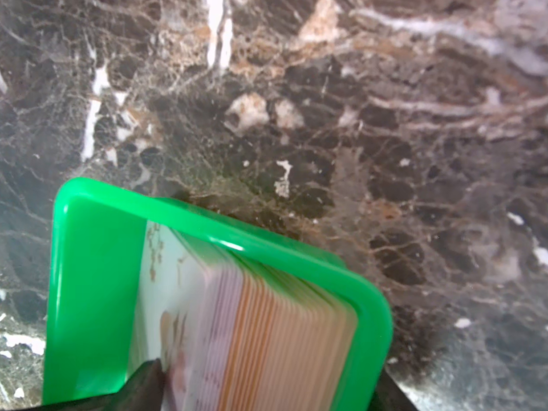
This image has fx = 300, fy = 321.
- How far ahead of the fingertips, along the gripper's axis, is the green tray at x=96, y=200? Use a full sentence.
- Moving straight along its axis, the tool tip reaches the level of the green tray at x=96, y=200 after 15 millimeters.
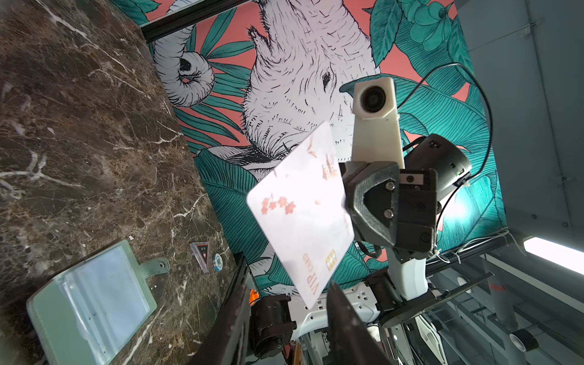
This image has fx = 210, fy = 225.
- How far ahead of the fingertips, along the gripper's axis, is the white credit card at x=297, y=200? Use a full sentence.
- Moving straight along its axis, the tool tip reaches the level of the white credit card at x=297, y=200 after 16 millimeters.
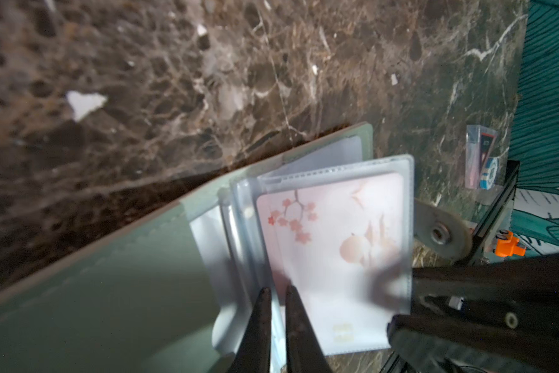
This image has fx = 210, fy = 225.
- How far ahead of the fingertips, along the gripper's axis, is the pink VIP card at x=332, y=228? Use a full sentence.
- Moving straight along its axis, the tool tip reaches the level of the pink VIP card at x=332, y=228 after 5 millimeters.
